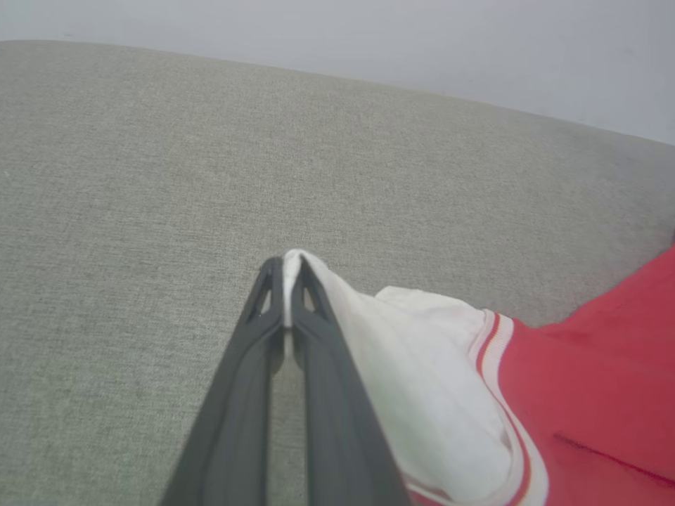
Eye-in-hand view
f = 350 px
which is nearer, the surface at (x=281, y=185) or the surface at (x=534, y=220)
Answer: The surface at (x=281, y=185).
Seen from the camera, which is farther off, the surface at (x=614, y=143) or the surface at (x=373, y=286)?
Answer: The surface at (x=614, y=143).
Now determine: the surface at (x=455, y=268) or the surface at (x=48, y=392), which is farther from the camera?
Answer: The surface at (x=455, y=268).
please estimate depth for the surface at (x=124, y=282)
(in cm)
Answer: 17.7 cm.
